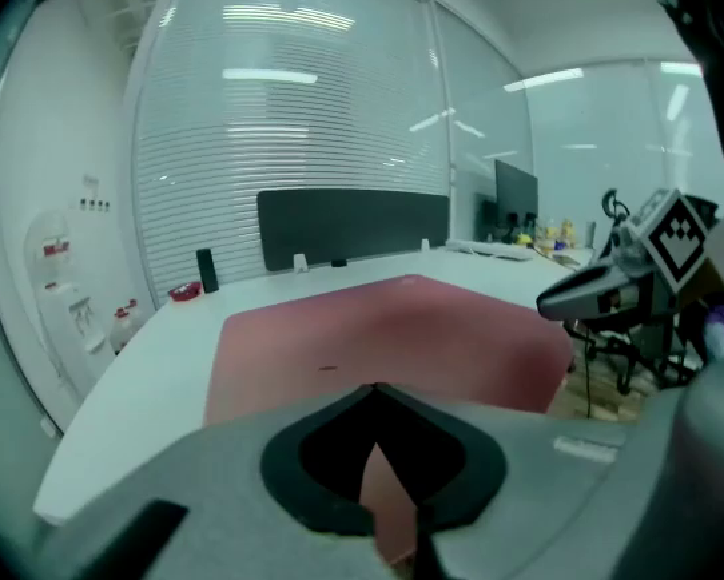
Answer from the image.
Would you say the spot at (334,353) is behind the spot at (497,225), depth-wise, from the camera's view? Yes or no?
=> no
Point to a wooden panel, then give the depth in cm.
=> I can't answer that: there isn't a wooden panel in the photo.
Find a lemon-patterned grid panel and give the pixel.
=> I can't see the lemon-patterned grid panel here.
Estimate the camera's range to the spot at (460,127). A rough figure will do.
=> ~80 cm
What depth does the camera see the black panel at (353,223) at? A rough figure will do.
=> ~66 cm
